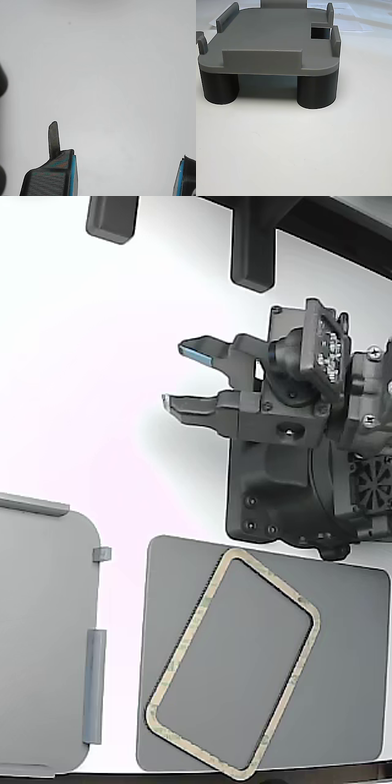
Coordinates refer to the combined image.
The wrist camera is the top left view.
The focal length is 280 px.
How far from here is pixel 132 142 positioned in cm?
29.0

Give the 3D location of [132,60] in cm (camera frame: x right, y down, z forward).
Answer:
(4.2, -4.6, 33.7)

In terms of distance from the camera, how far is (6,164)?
27.8cm

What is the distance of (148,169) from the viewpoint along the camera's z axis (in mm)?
276

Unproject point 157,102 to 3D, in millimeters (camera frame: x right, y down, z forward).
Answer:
(67, 5, 312)

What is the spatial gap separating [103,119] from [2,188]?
0.433 ft

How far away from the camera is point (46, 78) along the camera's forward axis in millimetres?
325

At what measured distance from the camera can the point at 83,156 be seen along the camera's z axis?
28.2 centimetres

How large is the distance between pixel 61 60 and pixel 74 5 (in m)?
0.096

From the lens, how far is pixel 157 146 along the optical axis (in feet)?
0.949

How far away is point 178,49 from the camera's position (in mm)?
345

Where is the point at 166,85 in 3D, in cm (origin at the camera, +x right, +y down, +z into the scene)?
(8.0, -1.4, 32.2)

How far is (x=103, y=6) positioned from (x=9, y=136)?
218 mm

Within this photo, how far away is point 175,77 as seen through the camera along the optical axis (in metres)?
0.327

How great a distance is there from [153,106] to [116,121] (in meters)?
0.047

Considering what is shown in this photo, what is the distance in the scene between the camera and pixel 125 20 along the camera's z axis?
14.42 inches

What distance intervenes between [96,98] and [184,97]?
102 millimetres

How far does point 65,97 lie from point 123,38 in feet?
0.357
